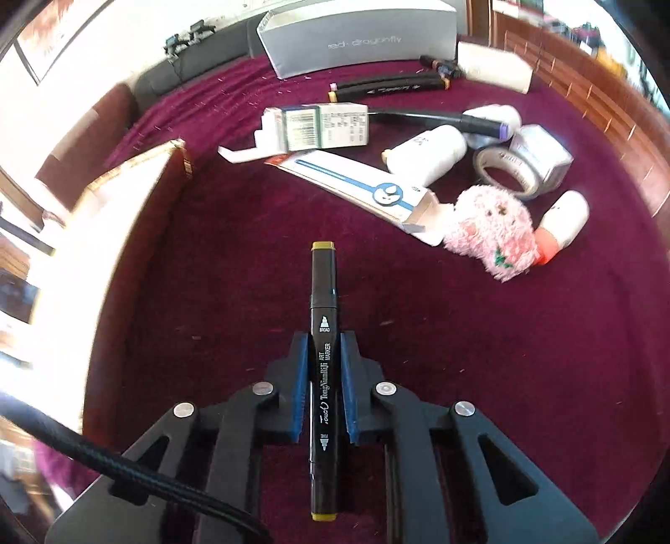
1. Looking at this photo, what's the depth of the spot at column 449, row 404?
0.097 meters.
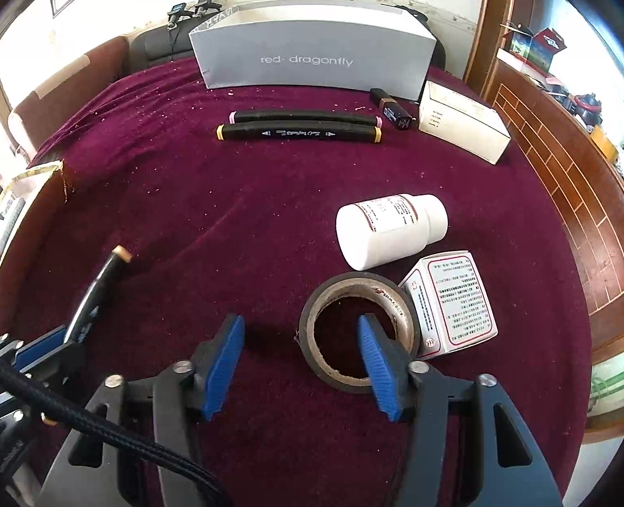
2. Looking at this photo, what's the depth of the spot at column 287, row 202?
0.160 meters.
